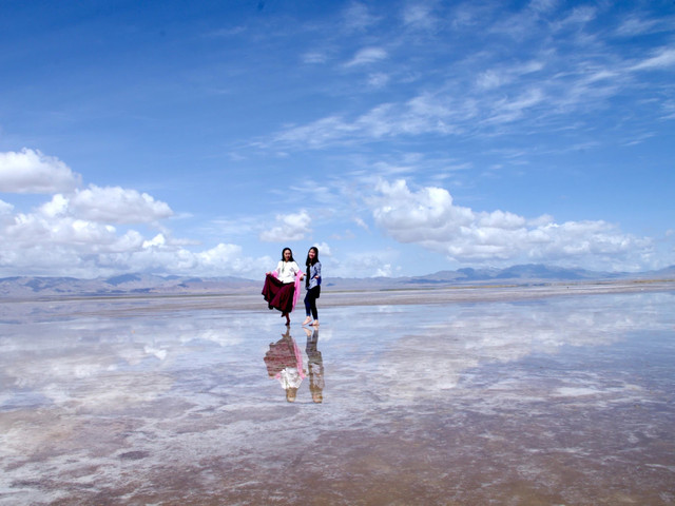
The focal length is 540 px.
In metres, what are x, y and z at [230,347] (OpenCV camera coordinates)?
(-2.55, 2.25, 12.78)

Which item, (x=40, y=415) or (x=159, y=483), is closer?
(x=159, y=483)

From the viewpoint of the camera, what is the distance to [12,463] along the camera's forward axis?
16.2 feet

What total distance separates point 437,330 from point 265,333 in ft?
16.6

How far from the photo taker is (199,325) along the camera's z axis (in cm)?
1958

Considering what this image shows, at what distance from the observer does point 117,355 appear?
38.6ft

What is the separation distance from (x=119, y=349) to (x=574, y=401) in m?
10.2

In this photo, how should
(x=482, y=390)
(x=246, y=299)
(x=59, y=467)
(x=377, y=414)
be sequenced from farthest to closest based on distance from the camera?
(x=246, y=299) > (x=482, y=390) > (x=377, y=414) > (x=59, y=467)

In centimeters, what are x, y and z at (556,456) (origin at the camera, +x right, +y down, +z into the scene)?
(193, 180, 472)

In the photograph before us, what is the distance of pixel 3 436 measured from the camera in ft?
19.0

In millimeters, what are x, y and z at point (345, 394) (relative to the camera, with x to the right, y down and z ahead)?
(108, 1945, 7348)

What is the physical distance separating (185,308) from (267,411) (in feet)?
98.3

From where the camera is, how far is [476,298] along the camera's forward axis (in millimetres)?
37969

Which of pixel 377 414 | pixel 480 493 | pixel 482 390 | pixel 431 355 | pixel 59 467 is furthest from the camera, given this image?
pixel 431 355

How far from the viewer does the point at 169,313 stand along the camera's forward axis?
2856 cm

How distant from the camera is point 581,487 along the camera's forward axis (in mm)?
4066

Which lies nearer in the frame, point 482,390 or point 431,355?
point 482,390

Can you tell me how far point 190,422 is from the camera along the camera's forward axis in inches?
243

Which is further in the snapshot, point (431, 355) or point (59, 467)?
point (431, 355)

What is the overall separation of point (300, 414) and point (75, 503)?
2796mm

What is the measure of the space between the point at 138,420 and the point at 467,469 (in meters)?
3.93

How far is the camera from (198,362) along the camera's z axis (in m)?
10.6

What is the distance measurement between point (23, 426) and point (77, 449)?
1.40 metres
